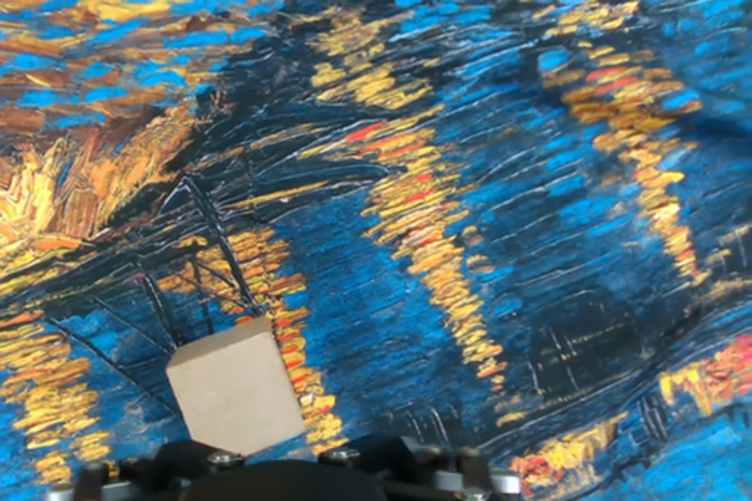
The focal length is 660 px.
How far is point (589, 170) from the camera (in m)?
0.416
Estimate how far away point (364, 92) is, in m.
0.403
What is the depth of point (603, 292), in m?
0.423
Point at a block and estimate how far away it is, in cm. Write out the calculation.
Pixel: (236, 389)
Opposite edges: (182, 412), (287, 373)
Size in the image = √((287 - 182)² + (412 - 373)²) = 112 px
Real size ≈ 6.0 cm
Distance = focal length · real size / size in the image = 660 · 6.0 / 112 = 35.4 cm
